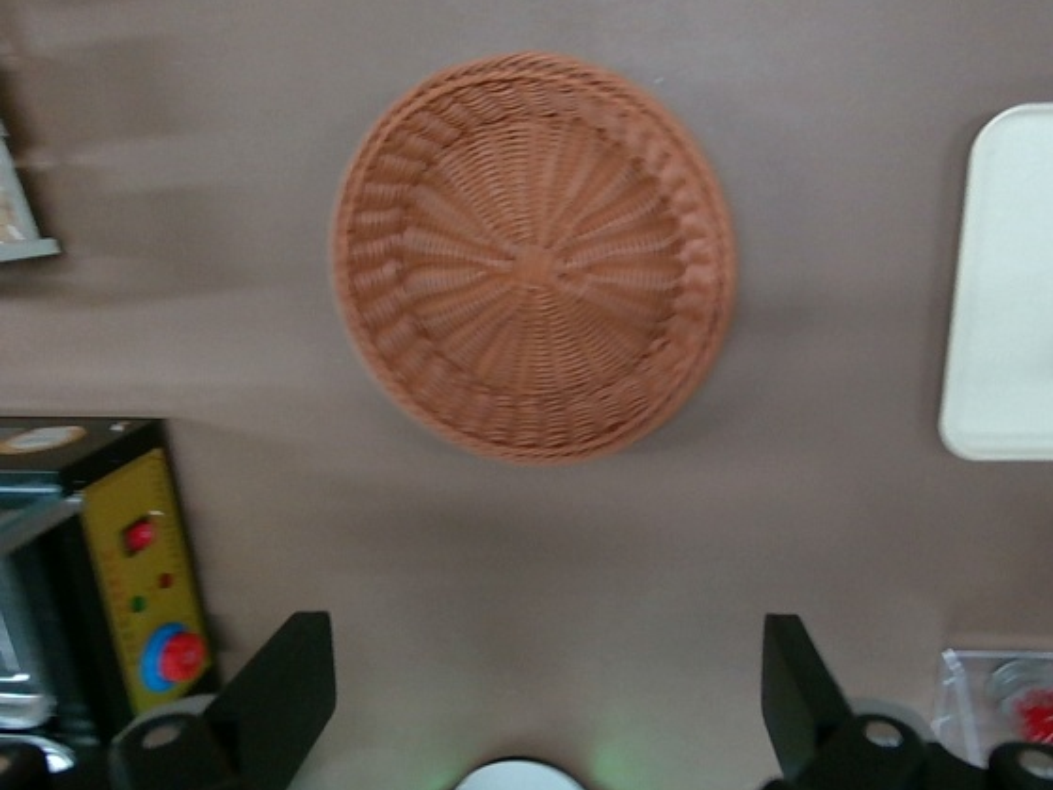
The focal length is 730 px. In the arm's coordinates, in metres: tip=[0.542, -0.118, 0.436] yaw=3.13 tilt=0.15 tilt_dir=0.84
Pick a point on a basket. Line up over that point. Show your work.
Basket: pixel (534, 234)
Where the gripper would land: (643, 307)
Offset right in the picture ~ -0.083 m
Offset up in the picture ~ 0.056 m
Picture right, in the arm's axes = (cos(yaw), sin(yaw)) = (cos(3.13), sin(3.13)) = (-1.000, 0.012)
Picture up, in the arm's axes = (-sin(yaw), cos(yaw)) = (-0.012, -1.000)
Move = offset right * picture right + offset up * picture up = -0.083 * (-1.000, 0.012) + 0.056 * (-0.012, -1.000) = (0.082, -0.057) m
Target = tip + move = (0.542, -0.118) + (0.082, -0.057) = (0.624, -0.175) m
Distance to move = sqrt(0.082**2 + (-0.057)**2) = 0.100 m
Already lined up (within 0.02 m)? 0.100 >= 0.02, so no
